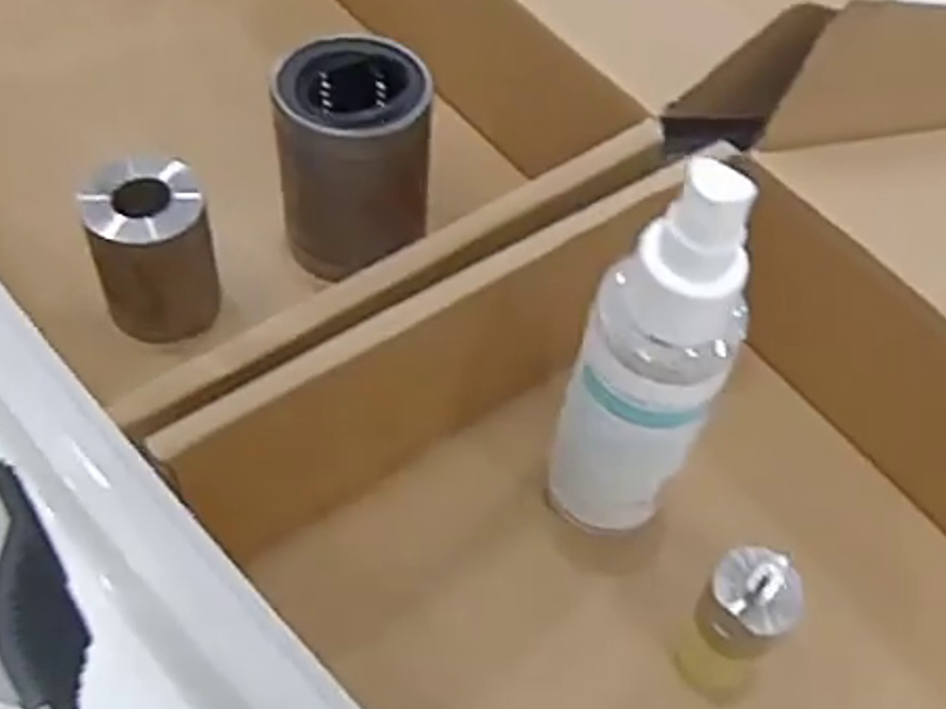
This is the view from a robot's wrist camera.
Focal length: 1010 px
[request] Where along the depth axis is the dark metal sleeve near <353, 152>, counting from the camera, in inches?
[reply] Its depth is about 12.4 in.
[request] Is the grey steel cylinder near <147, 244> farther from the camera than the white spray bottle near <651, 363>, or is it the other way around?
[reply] I think the grey steel cylinder.
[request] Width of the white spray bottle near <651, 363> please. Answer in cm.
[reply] Best guess: 3.9 cm.
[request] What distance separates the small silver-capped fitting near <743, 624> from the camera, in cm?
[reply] Roughly 26.9 cm from the viewpoint.
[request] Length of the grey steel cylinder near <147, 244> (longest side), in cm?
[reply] 6.0 cm end to end.
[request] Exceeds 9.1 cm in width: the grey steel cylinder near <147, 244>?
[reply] No.
